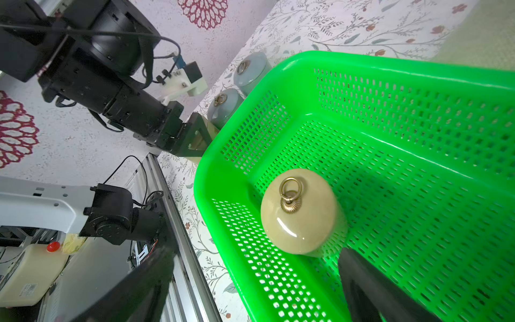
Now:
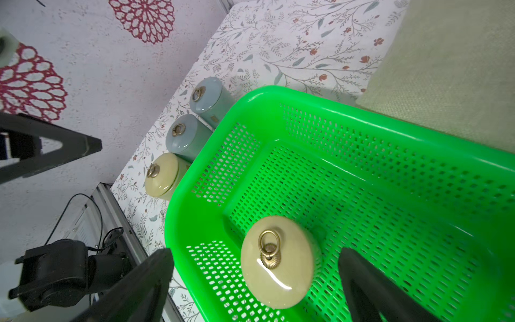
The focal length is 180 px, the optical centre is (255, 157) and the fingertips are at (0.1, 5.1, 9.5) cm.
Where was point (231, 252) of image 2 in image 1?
[253, 215]
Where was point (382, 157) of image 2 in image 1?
[457, 123]
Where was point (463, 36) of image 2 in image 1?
out of view
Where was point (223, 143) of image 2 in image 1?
[253, 110]
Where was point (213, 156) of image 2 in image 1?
[244, 121]
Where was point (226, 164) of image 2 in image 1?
[256, 132]
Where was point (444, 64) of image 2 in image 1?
out of view
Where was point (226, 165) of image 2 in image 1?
[255, 134]
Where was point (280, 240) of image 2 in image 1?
[303, 188]
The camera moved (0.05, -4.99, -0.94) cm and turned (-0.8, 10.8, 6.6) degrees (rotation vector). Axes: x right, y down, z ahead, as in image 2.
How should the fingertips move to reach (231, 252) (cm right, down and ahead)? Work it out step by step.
Match in image 1: (253, 215)
Lens distortion: small, but non-square pixels can throw off triangulation
Depth by eye: about 29.0 cm
Right of the camera: about -3.8 cm
Down from the camera: about 14.2 cm
Offset = (right, down, depth) - fingertips = (-3.8, 14.2, 29.0) - (0.1, 5.1, 9.5) = (-3.9, 9.1, 19.5) cm
Between the fingers? no
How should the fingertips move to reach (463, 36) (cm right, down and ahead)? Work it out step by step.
Match in image 1: out of view, so can't triangulate
Depth by eye: about 16.0 cm
Right of the camera: about 18.6 cm
Down from the camera: about -10.1 cm
Offset = (right, down, depth) - fingertips = (18.6, -10.1, 16.0) - (0.1, 5.1, 9.5) = (18.5, -15.2, 6.5) cm
Between the fingers? no
